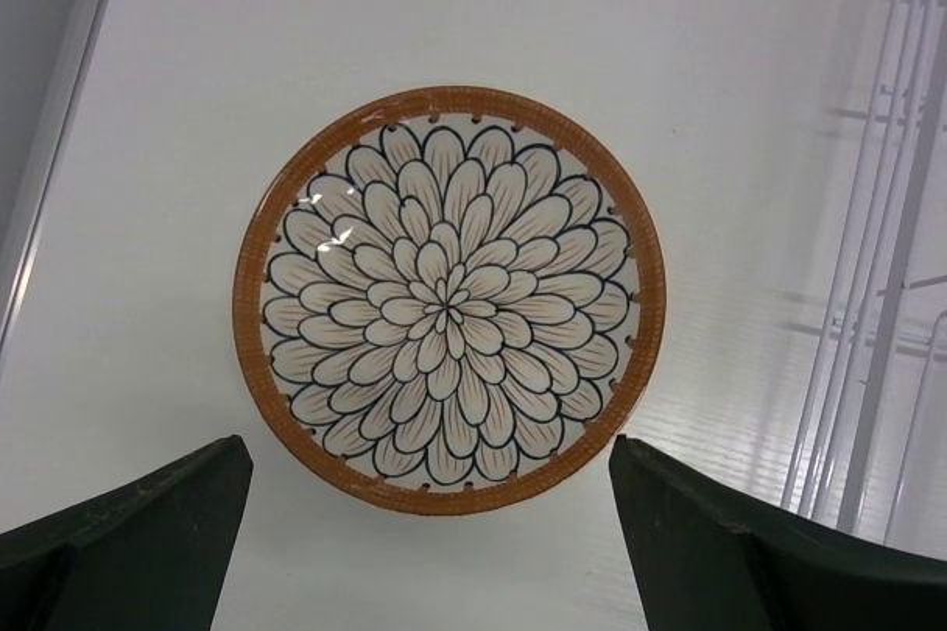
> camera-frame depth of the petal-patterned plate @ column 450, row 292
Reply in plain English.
It's about 31.2 cm away.
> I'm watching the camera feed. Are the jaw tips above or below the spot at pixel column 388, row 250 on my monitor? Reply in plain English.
The jaw tips appear below the spot at pixel column 388, row 250 in the frame.
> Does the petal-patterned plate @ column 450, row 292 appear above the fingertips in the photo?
Yes.
